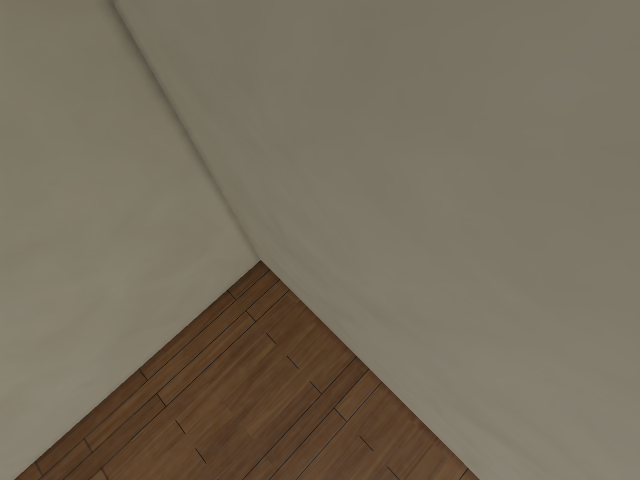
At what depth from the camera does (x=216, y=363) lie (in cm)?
216.8

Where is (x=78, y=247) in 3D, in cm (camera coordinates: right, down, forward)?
(-86.9, 2.7, 127.1)

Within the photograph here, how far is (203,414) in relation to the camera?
2.052 meters

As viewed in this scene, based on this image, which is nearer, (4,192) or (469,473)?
(4,192)

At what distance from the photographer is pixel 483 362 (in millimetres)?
685

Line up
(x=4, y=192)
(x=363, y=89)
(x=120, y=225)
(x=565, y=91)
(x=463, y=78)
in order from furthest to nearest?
1. (x=120, y=225)
2. (x=4, y=192)
3. (x=363, y=89)
4. (x=463, y=78)
5. (x=565, y=91)

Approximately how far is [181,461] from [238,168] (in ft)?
5.799

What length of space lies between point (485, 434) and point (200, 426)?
5.236ft

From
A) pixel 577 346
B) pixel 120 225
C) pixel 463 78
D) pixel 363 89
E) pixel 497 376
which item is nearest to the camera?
pixel 463 78

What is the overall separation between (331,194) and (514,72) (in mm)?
435

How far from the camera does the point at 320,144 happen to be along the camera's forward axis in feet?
1.847

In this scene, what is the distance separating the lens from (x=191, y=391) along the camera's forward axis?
6.918 ft

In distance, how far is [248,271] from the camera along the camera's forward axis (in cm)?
240.8

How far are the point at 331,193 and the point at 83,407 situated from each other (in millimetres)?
2178

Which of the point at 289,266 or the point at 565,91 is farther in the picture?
the point at 289,266

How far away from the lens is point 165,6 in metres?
0.645

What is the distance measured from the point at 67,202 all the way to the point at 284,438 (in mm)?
1613

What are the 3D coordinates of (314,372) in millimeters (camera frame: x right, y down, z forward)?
(-33, 792, 2112)

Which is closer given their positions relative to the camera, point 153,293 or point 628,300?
point 628,300

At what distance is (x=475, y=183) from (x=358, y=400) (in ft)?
6.363

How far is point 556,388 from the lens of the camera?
0.537 meters

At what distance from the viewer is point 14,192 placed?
993mm

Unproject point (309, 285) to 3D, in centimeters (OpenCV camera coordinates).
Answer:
(-4.8, 20.9, 162.7)
